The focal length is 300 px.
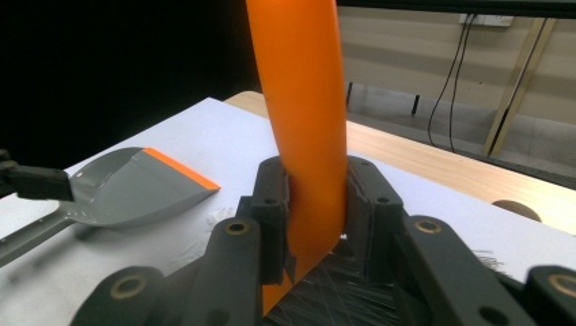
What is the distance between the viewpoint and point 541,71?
111.0 centimetres

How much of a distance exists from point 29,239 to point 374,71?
1.456 m

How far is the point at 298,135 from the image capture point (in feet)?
0.270

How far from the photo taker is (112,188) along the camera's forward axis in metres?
0.408

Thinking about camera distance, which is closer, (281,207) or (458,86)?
(281,207)

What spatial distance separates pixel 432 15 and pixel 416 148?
101.1 cm

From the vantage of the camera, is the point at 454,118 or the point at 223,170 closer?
the point at 223,170

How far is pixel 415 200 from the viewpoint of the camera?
0.345 meters

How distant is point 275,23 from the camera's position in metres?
0.075

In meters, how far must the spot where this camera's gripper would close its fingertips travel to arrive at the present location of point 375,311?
0.193

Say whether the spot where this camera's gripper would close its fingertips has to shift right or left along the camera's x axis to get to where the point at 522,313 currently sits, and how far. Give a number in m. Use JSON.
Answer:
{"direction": "right", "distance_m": 0.027}

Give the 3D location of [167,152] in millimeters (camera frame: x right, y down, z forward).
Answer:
(-192, -15, 472)

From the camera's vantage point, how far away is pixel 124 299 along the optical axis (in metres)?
0.052

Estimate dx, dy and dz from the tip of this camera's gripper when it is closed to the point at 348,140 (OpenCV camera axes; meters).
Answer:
(0.092, -0.043, 0.376)

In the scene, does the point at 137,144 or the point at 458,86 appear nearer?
the point at 137,144

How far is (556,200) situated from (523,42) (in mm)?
1043

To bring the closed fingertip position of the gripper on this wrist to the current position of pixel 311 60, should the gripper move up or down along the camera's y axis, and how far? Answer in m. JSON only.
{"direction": "up", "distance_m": 0.033}

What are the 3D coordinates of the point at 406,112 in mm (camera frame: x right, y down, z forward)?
(706, -298, 1742)

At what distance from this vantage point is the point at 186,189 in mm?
388

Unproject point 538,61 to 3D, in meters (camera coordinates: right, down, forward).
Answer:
(0.941, -0.377, 1.099)

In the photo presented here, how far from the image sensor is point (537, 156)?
133.4 cm

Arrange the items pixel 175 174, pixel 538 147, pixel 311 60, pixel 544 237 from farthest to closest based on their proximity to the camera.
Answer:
pixel 538 147 > pixel 175 174 > pixel 544 237 > pixel 311 60

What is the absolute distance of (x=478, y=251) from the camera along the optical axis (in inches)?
11.24

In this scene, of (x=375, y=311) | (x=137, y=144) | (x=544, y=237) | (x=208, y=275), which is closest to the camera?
(x=208, y=275)

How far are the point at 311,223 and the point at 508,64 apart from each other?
4.651 feet

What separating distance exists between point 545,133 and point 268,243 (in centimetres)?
188.0

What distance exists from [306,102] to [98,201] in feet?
1.326
